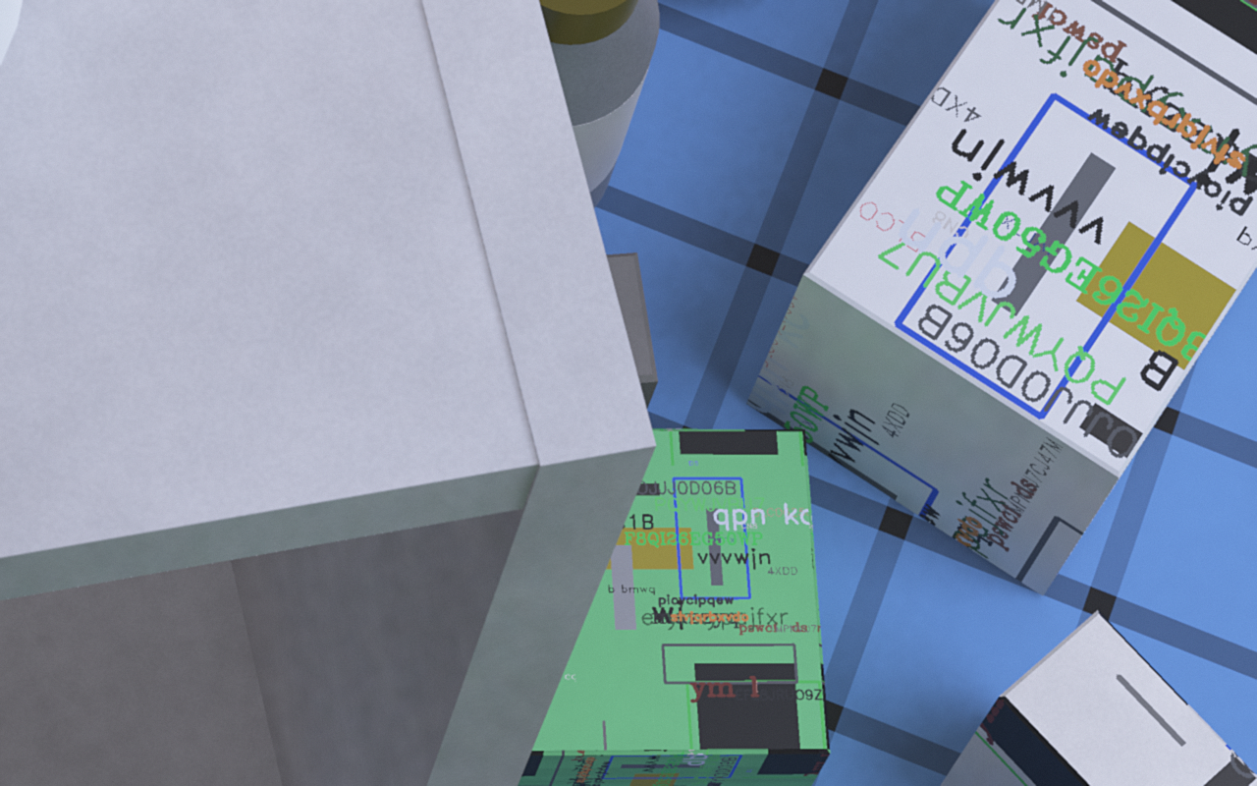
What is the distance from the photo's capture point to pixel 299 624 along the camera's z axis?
0.910 m

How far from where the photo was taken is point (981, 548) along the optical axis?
1.020m

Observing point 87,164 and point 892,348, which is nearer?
point 87,164

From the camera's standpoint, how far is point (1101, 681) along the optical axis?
3.102ft

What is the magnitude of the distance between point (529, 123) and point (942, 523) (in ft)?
1.099

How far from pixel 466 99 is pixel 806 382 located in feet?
1.021

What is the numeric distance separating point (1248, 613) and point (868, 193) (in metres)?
0.129

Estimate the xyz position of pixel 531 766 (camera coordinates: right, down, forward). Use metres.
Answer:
(-0.019, 0.074, 0.968)

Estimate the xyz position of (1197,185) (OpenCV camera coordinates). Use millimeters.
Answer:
(115, -42, 989)

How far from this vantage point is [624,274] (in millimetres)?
1004

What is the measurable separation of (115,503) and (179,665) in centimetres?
30.3

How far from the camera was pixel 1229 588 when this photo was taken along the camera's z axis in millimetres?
1029

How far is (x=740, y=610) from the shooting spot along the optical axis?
0.980 metres

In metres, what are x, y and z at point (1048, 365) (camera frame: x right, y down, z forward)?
(0.083, -0.005, 0.968)

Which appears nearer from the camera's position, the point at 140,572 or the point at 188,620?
the point at 140,572

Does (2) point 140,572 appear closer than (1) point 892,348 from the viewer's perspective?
Yes

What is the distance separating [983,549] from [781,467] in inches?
2.10

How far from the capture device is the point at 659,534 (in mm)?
983

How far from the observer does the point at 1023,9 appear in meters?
0.999

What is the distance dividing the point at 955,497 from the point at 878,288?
0.060 metres

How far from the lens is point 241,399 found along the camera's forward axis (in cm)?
67.9
